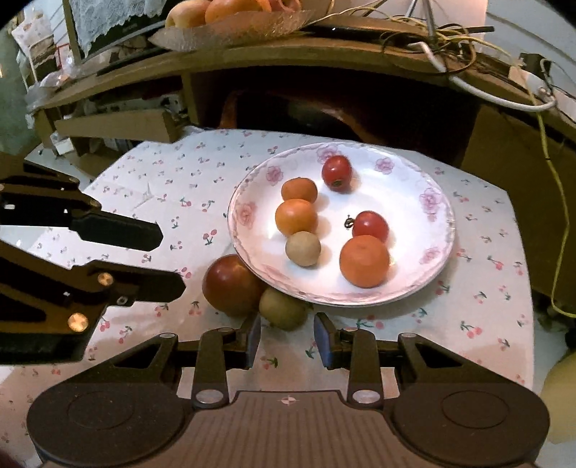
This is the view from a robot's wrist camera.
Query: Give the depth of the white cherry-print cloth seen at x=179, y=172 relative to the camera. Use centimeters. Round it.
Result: 31 cm
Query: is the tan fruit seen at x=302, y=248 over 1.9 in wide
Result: no
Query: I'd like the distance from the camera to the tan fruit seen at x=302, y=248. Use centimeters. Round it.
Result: 19 cm
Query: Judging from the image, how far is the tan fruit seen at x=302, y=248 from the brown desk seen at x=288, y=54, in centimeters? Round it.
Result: 23 cm
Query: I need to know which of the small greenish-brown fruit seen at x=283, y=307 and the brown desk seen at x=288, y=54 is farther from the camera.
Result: the brown desk
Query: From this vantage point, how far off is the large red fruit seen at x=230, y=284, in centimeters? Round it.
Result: 17 cm
